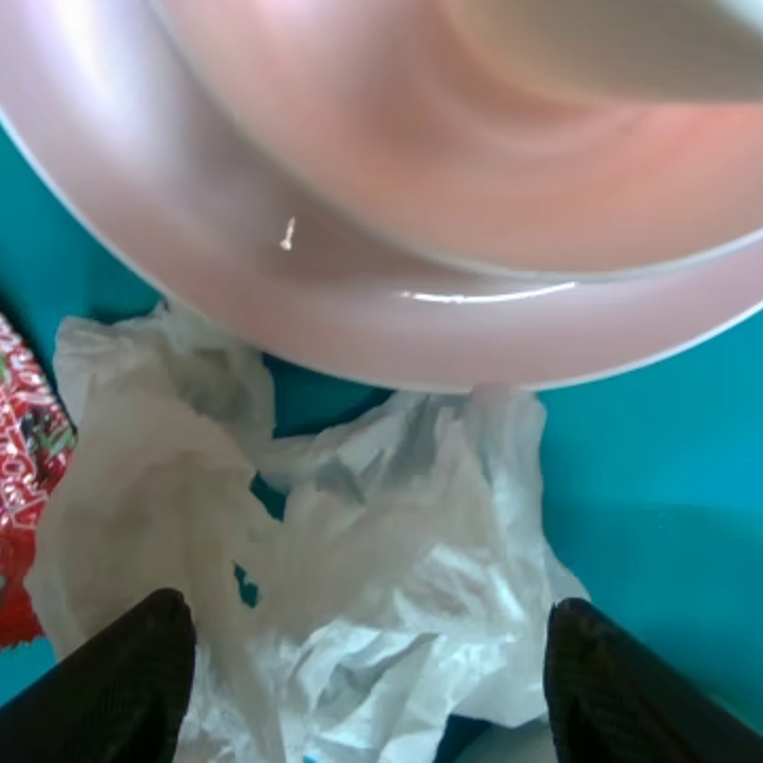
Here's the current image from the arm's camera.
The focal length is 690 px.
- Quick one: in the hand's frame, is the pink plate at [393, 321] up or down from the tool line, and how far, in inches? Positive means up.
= 1.0
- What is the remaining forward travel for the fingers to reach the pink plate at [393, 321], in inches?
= 2.0
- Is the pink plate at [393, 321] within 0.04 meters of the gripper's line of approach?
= yes
